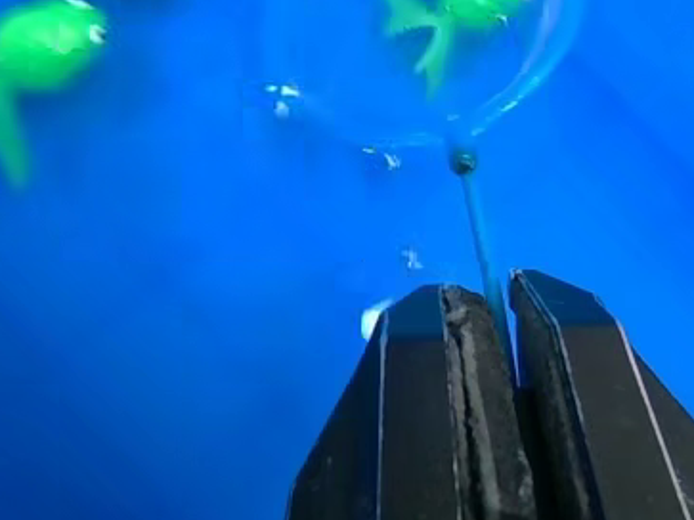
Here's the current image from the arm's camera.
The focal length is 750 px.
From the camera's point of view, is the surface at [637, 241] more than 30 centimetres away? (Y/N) N
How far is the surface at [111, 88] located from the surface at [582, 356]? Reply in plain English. Straight line: 11.8 centimetres.
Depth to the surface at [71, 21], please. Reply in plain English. Roughly 14.7 centimetres.
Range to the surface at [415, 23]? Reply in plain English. Estimated at 15.9 centimetres.
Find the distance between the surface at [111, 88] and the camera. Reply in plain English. It's about 15.4 centimetres away.
